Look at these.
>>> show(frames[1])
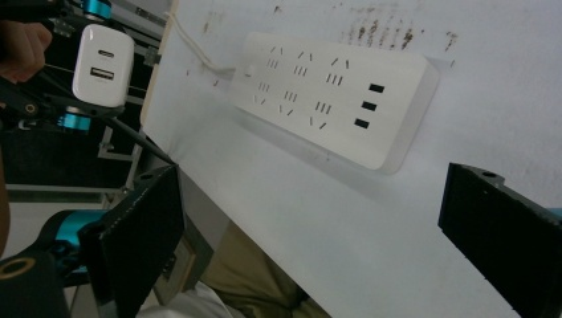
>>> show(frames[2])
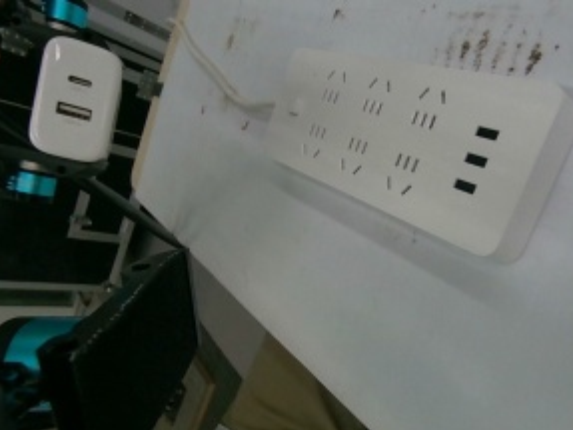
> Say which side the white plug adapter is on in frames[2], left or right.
left
